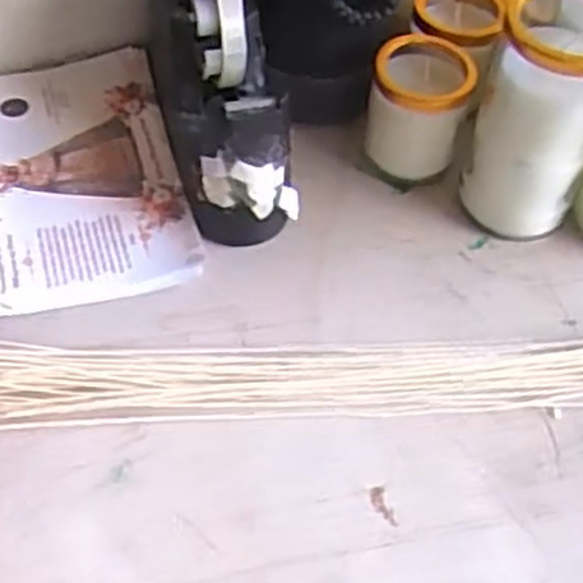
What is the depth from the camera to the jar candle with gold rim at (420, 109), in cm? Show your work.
Edges: (413, 31), (413, 185)
Physical size across the view ≈ 9.7 cm
Apparent size = 185 - 31 = 154 px
Focal length ≈ 880 px
Distance = focal length × physical size / apparent size = 880 × 9.7 / 154 = 55.4 cm
